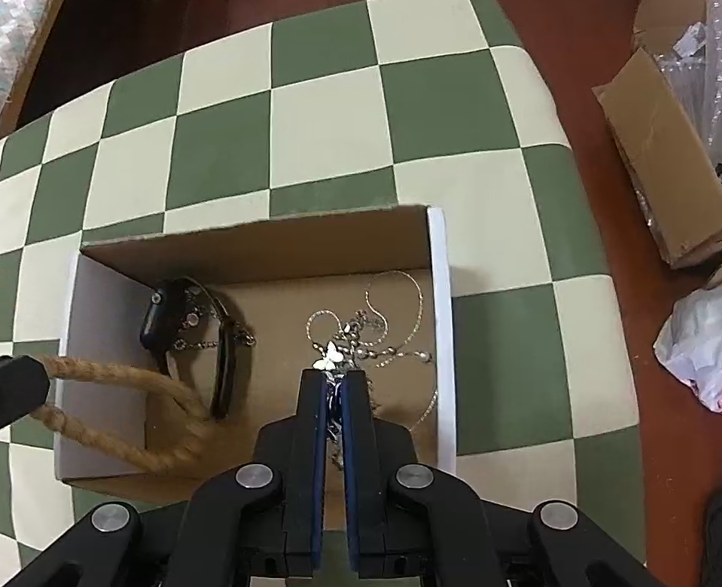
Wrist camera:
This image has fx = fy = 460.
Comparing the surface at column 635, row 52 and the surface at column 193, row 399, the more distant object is the surface at column 635, row 52.
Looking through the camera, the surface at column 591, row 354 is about 217mm away.
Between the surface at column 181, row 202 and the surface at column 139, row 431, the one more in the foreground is the surface at column 139, row 431.
